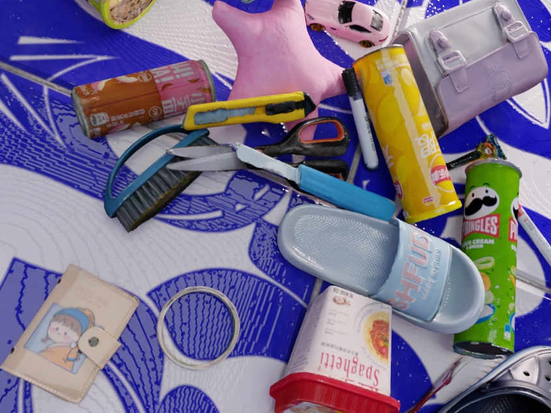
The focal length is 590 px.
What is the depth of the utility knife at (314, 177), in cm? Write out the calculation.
Edge pixels: (235, 150), (393, 215)
Real span across the view ≈ 19.8 cm
Apparent span = √((393 - 235)² + (215 - 150)²) = 171 px
Distance = focal length · real span / apparent span = 590 · 19.8 / 171 = 68.3 cm
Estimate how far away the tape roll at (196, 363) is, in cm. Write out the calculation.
Edge pixels: (198, 285), (198, 370)
Real span across the view ≈ 8.9 cm
Apparent span = 370 - 285 = 85 px
Distance = focal length · real span / apparent span = 590 · 8.9 / 85 = 61.8 cm
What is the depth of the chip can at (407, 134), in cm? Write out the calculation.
Edge pixels: (376, 49), (436, 216)
Real span across the view ≈ 22.0 cm
Apparent span = √((436 - 376)² + (216 - 49)²) = 177 px
Distance = focal length · real span / apparent span = 590 · 22.0 / 177 = 73.3 cm
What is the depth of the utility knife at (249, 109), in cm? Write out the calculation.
Edge pixels: (183, 120), (314, 104)
Real span across the view ≈ 14.6 cm
Apparent span = √((314 - 183)² + (120 - 104)²) = 132 px
Distance = focal length · real span / apparent span = 590 · 14.6 / 132 = 65.3 cm
